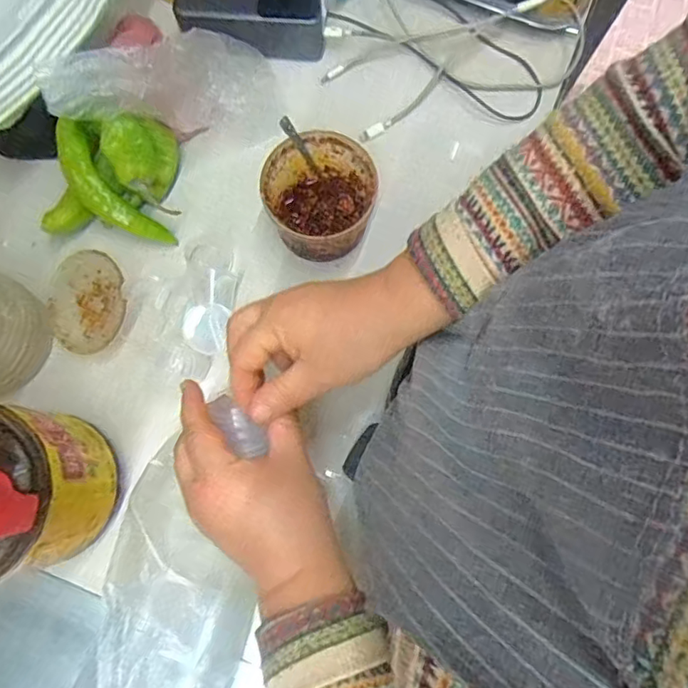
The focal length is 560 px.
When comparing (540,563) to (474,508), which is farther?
(474,508)

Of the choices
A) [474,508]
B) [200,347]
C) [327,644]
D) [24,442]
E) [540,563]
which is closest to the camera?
[540,563]

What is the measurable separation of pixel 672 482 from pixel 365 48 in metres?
0.487

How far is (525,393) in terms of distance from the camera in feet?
0.741

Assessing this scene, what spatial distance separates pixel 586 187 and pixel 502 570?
0.593 ft

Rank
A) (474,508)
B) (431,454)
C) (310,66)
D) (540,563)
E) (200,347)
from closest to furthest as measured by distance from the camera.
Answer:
1. (540,563)
2. (474,508)
3. (431,454)
4. (200,347)
5. (310,66)

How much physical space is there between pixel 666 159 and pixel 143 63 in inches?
14.21

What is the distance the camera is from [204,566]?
38.6 centimetres

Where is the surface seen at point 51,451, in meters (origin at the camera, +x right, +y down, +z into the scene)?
(-0.179, 0.066, 0.346)

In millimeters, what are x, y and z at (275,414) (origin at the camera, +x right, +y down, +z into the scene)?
(-40, 42, 335)

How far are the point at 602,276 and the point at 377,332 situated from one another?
0.481 ft

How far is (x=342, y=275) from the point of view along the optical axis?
495mm

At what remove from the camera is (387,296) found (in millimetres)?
309

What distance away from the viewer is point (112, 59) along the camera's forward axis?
0.411 m

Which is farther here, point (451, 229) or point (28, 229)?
point (28, 229)

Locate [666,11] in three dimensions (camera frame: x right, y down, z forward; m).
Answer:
(1.072, -1.102, 1.874)

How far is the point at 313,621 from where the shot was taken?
0.294 metres

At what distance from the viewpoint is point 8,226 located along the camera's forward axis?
21.32 inches

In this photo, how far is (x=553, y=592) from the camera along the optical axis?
167 millimetres

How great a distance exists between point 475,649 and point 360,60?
0.498 metres

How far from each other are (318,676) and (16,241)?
0.484 m

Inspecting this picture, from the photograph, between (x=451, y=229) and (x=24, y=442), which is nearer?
(x=451, y=229)

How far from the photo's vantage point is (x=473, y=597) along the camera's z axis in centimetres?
19.1
